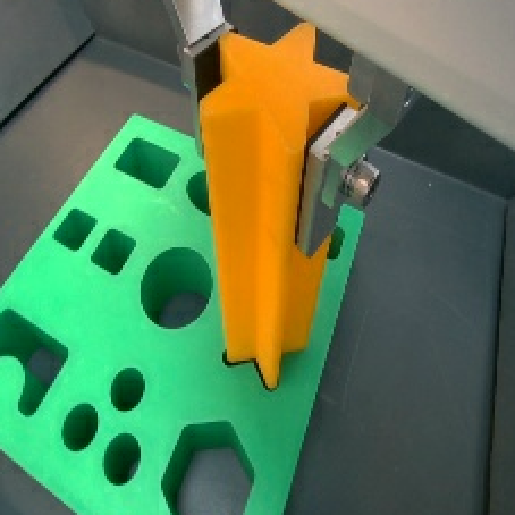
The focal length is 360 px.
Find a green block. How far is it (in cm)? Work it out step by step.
Location: (110, 325)
Edge pixels: (9, 277), (310, 410)
Span in pixels = √((310 − 9)² + (410 − 277)²) = 329 px
Actual span ≈ 23.2 cm
Depth = focal length × actual span ÷ span in pixels = 360 × 23.2 ÷ 329 = 25.4 cm
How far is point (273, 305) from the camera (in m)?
0.17
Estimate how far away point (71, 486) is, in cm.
20.3
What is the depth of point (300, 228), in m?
0.13
